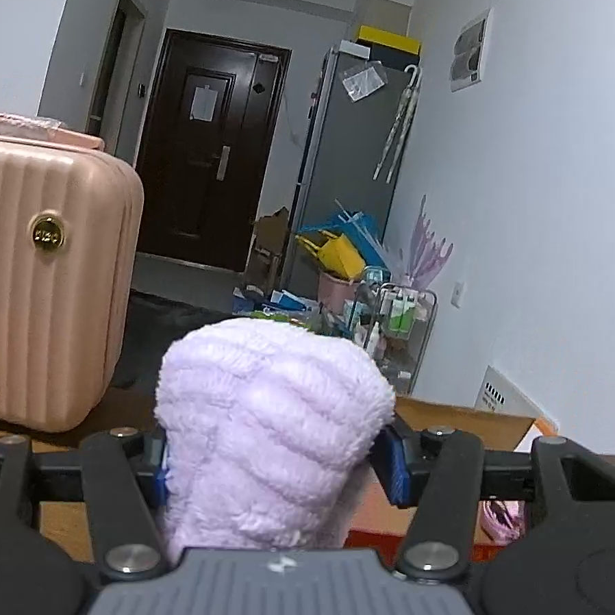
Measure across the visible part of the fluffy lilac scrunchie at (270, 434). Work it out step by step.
Physical span ≈ 4.8 cm
Opposite edges: (166, 442), (380, 431)
Span in the image = √((380 − 166)² + (442 − 431)²) = 214 px
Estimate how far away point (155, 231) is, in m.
4.698
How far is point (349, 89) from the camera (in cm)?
280.9
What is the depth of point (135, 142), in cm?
435.7
